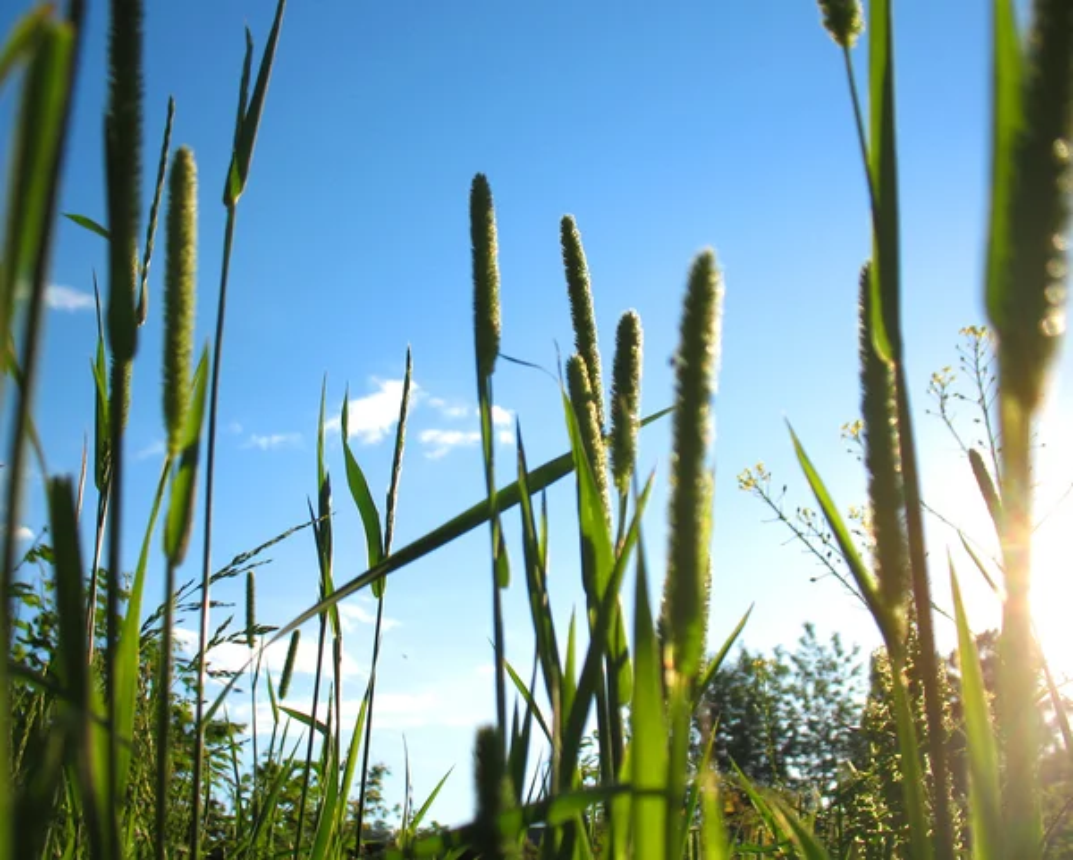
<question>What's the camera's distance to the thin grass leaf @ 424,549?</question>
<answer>about 43.1 cm</answer>
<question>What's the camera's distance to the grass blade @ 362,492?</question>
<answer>about 60.2 cm</answer>
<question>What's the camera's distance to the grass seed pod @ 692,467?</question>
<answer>about 33.3 cm</answer>
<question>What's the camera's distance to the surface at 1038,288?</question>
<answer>about 29.1 cm</answer>
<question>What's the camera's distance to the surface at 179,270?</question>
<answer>about 37.4 cm</answer>
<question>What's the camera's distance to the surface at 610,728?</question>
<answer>about 42.8 cm</answer>
